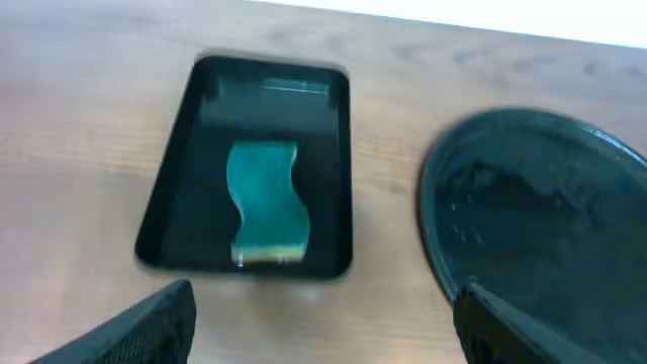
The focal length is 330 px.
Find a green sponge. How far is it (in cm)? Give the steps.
Pixel: (265, 197)
Edges: (264, 142), (271, 262)
Size in the image = √((271 - 264)² + (262 - 142)²) = 120 px
Actual size ≈ 12.5 cm
Depth = focal length · actual size / size in the image = 330 · 12.5 / 120 = 34.4 cm
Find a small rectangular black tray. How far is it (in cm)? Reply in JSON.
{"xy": [192, 182], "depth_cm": 34.8}
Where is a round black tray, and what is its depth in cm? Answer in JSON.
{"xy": [547, 211], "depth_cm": 39.0}
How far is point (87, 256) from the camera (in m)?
0.30
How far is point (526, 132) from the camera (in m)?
0.45
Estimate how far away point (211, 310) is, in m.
0.29
